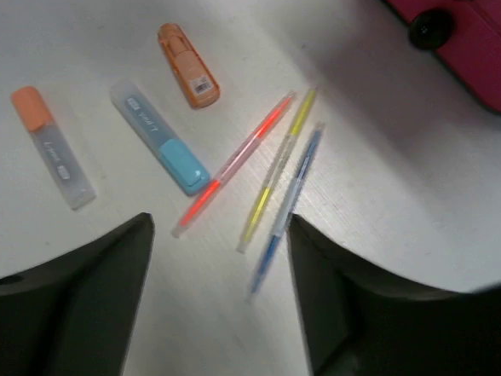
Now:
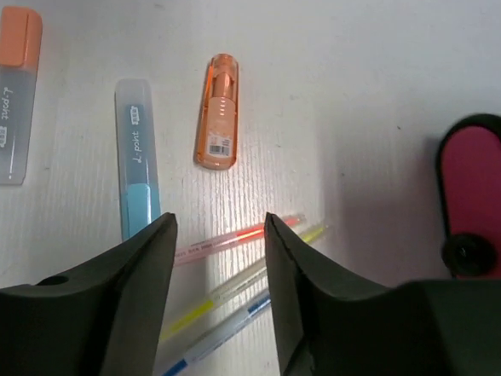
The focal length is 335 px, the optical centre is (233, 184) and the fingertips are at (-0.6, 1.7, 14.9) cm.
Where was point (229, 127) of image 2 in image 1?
[199, 68]
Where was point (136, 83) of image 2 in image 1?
[120, 83]
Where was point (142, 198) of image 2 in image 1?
[174, 149]
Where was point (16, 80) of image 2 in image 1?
[47, 134]
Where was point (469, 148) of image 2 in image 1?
out of view
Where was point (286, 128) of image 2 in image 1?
[241, 43]
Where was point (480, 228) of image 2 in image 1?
[426, 3]
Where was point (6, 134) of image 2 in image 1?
[65, 169]
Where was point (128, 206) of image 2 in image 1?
[169, 160]
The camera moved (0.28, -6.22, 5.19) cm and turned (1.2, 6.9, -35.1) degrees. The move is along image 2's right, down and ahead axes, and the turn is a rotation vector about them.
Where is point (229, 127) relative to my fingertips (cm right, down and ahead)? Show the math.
Same point in image 1: (199, 68)
Lens distortion: small
Without the rotation = (199, 68) rotated by (-1.2, -6.9, 35.1) degrees = (232, 64)
Disparity in y = 64 - 127 = -63 px
Pixels from centre = 64 - 184 = -120 px
Depth = (focal length * move down - pixels from centre * move ahead) / disparity = (335 * (-6.22) - (-120) * 5.19) / (-63) = (-2083.7 - (-622.8)) / (-63) = -1460.9 / (-63) = 23.2 cm
Right of the camera = (x - centre x) * depth / focal length = (229 - 233) * 23.2 / 335 = -0.3 cm
Down from the camera = (y - centre y) * depth / focal length = (127 - 184) * 23.2 / 335 = -3.9 cm
Offset = (right, down, depth) - fingertips = (-0.3, -3.9, 23.2) - (-0.6, 1.7, 14.9) = (0.3, -5.6, 8.3) cm
If I closed now, would that point be between the fingertips? no
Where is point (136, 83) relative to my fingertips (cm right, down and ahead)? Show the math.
Same point in image 1: (120, 83)
Lens distortion: small
Without the rotation = (120, 83) rotated by (-1.2, -6.9, 35.1) degrees = (157, 27)
Disparity in y = 27 - 83 = -56 px
Pixels from centre = 27 - 184 = -157 px
Depth = (focal length * move down - pixels from centre * move ahead) / disparity = (335 * (-6.22) - (-157) * 5.19) / (-56) = (-2083.7 - (-814.83)) / (-56) = -1268.87 / (-56) = 22.7 cm
Right of the camera = (x - centre x) * depth / focal length = (136 - 233) * 22.7 / 335 = -6.6 cm
Down from the camera = (y - centre y) * depth / focal length = (83 - 184) * 22.7 / 335 = -6.8 cm
Offset = (right, down, depth) - fingertips = (-6.6, -6.8, 22.7) - (-0.6, 1.7, 14.9) = (-6.0, -8.5, 7.8) cm
If I closed now, would that point be between the fingertips? no
